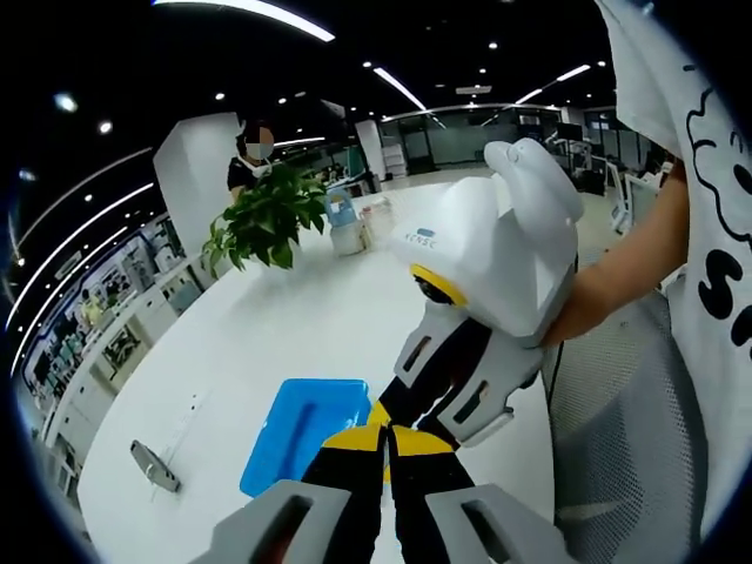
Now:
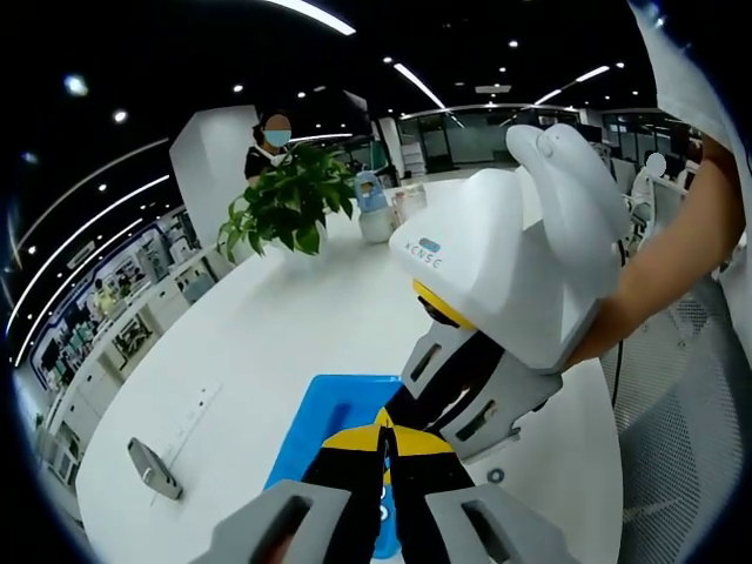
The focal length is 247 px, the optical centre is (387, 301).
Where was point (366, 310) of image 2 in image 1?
[332, 321]
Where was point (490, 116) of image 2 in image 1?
[471, 117]
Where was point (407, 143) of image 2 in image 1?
[388, 145]
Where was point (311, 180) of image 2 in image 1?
[284, 200]
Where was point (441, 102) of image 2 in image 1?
[422, 104]
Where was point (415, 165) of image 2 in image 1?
[396, 166]
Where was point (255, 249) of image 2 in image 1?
[235, 264]
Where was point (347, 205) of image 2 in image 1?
[318, 221]
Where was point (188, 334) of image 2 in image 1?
[178, 345]
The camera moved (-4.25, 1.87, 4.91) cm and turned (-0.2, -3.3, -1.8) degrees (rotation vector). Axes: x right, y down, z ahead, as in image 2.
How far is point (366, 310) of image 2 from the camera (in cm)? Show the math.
Match in image 1: (332, 321)
Lens distortion: small
Without the rotation = (332, 321) rotated by (0.2, 3.3, 1.8) degrees = (346, 318)
Shift in x = 346 - 366 = -20 px
Pixels from centre = 346 - 387 = -41 px
Depth = (focal length * move right - pixels from centre * move ahead) / shift = (247 * (-4.25) - (-41) * 4.91) / (-20) = (-1049.75 - (-201.31)) / (-20) = -848.44 / (-20) = 42.4 cm
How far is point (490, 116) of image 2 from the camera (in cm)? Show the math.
Match in image 1: (471, 117)
Lens distortion: too large to triangulate
Estimated depth: about 403.5 cm
